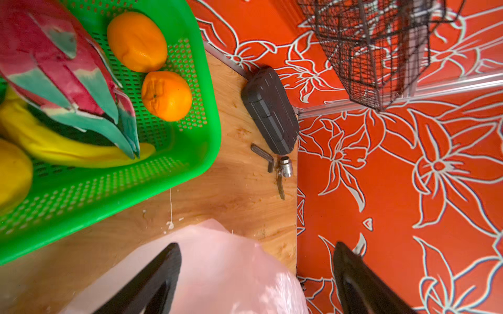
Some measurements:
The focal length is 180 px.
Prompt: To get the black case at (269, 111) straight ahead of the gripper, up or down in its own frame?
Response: Down.

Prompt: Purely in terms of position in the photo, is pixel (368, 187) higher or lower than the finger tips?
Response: Higher.

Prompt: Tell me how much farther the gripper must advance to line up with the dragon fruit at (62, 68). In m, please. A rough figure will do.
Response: About 0.12 metres.

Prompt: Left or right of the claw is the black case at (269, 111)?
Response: Right.

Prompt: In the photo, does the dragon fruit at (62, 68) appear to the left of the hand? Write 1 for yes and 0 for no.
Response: 1

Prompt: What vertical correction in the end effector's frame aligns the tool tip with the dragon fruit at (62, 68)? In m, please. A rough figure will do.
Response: Up 0.08 metres.

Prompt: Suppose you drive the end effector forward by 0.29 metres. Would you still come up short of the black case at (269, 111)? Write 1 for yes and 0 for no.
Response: 1

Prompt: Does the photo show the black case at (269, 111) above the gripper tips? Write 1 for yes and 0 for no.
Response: 1.

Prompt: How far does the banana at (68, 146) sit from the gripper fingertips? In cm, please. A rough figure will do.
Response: About 25 centimetres.

